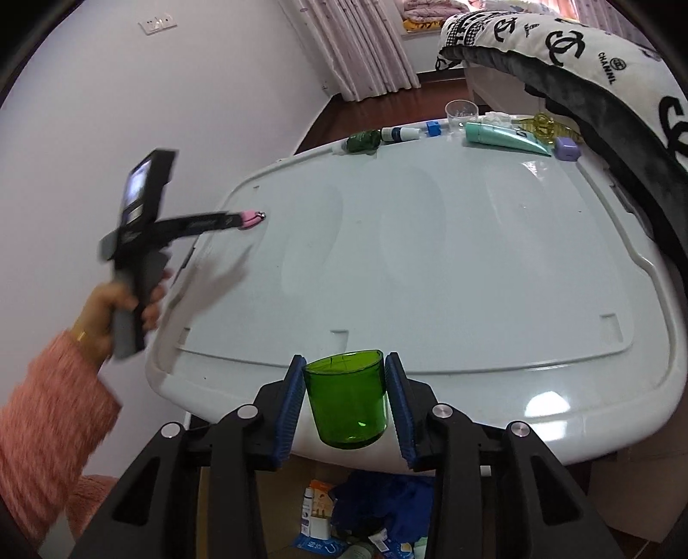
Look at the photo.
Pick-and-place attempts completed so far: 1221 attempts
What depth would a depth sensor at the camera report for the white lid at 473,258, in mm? Approximately 204 mm.
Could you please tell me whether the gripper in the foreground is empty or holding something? holding something
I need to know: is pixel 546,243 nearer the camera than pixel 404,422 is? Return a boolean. False
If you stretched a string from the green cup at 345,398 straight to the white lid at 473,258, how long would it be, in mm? Approximately 165 mm.
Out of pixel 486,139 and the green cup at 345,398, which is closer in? The green cup at 345,398.
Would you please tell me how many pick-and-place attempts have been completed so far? So far, 1221 attempts have been completed.
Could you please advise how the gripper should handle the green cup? Hold it with a gentle, even grip and lower it slowly so that it doesn't slip or crack.
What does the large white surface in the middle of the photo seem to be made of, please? It seems to be made of smooth, hard plastic.
